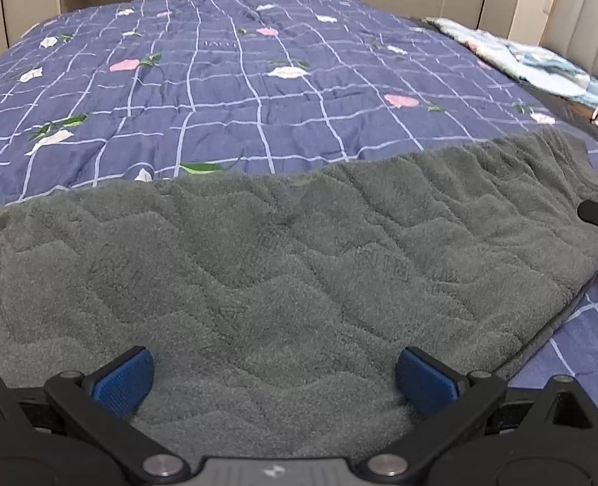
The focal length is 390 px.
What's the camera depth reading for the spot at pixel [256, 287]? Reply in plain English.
6.8 inches or so.
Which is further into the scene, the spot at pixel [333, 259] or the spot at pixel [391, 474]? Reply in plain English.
The farther one is the spot at pixel [333, 259].
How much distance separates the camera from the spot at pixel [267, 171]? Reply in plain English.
Maybe 10.4 inches.
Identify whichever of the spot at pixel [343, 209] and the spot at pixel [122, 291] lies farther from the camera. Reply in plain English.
The spot at pixel [343, 209] is further away.
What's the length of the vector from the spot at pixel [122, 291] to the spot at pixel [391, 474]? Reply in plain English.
5.6 inches or so.
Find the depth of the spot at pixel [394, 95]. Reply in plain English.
Depth: 15.4 inches.
